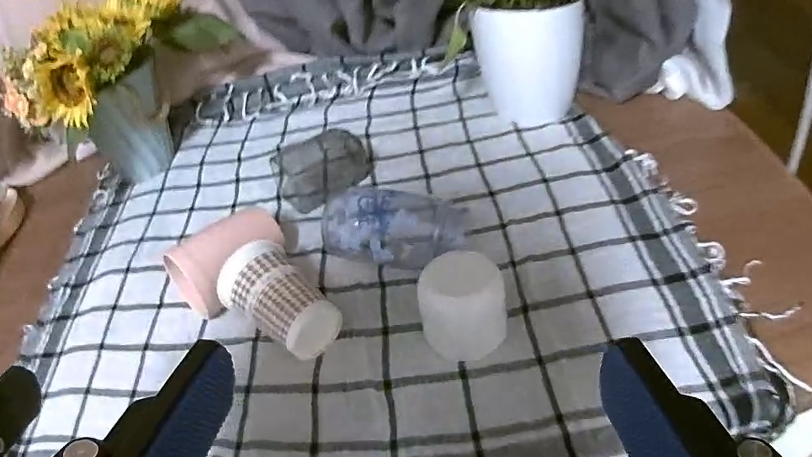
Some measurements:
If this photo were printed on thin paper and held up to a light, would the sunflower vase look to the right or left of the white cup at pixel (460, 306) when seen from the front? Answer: left
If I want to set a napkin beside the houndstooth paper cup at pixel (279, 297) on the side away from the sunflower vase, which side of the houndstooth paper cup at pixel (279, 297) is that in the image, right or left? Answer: right
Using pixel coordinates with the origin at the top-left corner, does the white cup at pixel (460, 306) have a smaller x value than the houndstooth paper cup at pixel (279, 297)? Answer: no
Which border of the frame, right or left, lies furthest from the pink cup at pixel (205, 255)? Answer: right
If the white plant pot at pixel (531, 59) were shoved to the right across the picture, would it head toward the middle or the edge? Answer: the edge
